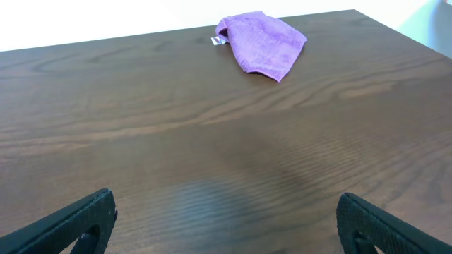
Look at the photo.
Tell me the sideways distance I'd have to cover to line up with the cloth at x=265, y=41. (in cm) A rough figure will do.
Estimate: 8 centimetres to the right.
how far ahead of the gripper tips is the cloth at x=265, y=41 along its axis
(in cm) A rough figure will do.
Roughly 44 centimetres.
